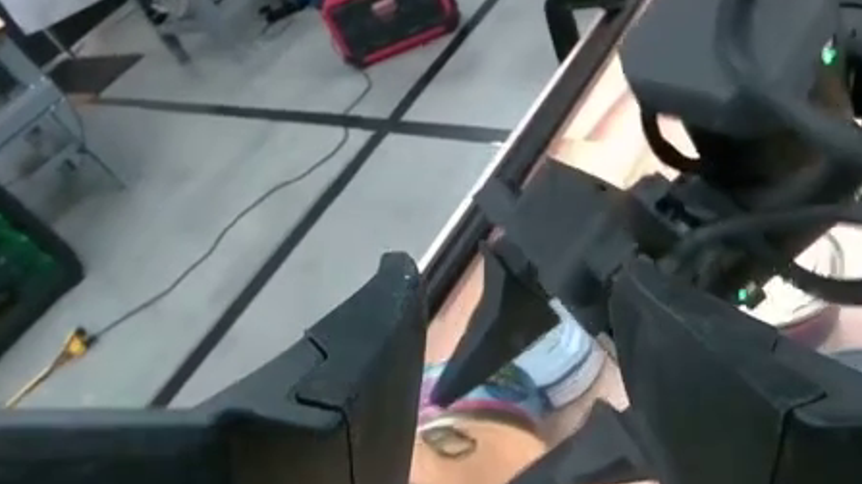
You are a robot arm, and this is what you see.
### Distance the end effector must still advance to come level with the tin near (x=481, y=444) (mm)?
167 millimeters

### Should the gripper go up or down in the onboard camera view so it's aimed squarely at the tin near (x=481, y=444)?
down

